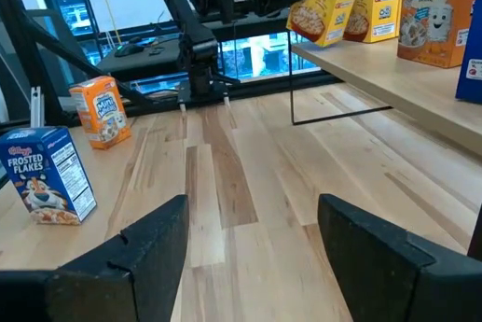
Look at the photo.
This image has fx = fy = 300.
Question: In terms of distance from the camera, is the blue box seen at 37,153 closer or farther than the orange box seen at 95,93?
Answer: closer

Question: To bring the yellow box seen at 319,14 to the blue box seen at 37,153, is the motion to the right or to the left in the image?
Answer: left

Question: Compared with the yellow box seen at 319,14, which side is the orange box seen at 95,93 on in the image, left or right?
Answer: left

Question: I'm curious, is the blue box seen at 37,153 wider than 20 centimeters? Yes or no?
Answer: no

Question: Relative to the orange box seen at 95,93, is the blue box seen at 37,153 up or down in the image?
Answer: down

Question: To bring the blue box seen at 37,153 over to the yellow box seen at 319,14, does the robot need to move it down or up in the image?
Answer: up

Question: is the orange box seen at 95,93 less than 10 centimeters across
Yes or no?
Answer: yes

